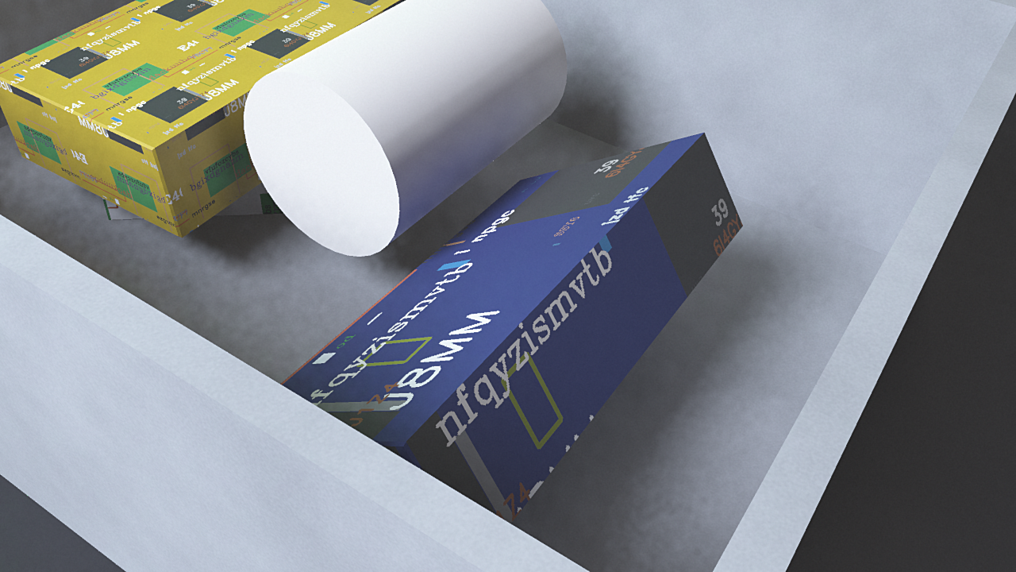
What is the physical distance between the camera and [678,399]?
33.2 cm

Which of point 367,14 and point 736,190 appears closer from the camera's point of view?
point 367,14

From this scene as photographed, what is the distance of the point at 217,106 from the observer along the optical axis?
1.088 ft

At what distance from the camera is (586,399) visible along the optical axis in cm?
25.4

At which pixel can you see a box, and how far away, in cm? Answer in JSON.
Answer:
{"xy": [528, 319], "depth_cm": 24.1}

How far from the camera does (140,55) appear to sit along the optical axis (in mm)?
359

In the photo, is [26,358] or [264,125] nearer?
[26,358]

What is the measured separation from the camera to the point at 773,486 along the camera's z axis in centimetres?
16.2

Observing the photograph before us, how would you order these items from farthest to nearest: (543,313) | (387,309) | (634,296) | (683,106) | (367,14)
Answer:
(683,106) > (367,14) > (387,309) > (634,296) > (543,313)

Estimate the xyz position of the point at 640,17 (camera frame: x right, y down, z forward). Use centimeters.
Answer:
(5.9, -11.9, 40.6)

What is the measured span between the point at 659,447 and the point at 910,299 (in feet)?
0.427

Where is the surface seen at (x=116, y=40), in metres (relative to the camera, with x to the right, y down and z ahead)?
(-0.157, -0.099, 0.367)

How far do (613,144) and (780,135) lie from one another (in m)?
0.085

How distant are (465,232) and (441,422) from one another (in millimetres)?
137

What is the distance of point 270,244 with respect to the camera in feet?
1.249

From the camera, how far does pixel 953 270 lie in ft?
1.320

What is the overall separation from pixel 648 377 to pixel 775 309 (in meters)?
0.070

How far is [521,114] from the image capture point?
1.160ft
